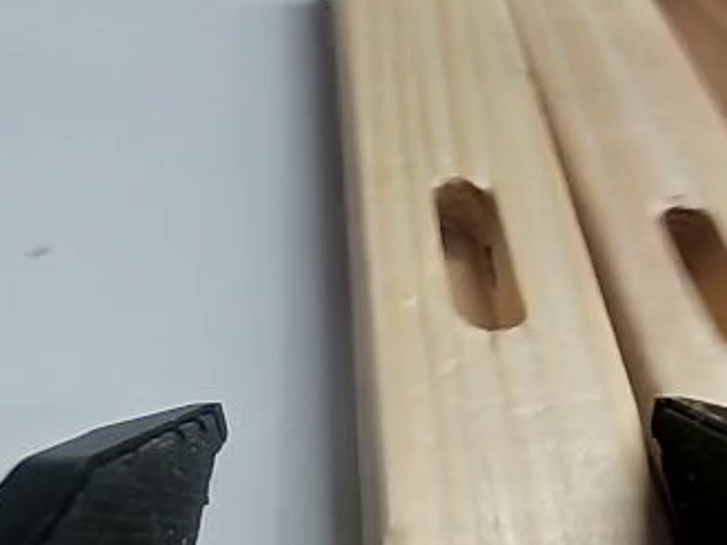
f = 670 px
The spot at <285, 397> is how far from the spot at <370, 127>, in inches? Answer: 2.0 inches
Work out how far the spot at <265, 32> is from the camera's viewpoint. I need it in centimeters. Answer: 16.7 centimeters
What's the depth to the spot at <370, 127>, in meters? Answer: 0.126 meters
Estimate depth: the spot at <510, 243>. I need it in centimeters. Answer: 10.8 centimeters
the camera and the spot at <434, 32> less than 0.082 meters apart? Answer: nope
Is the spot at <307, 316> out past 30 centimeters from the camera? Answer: nope
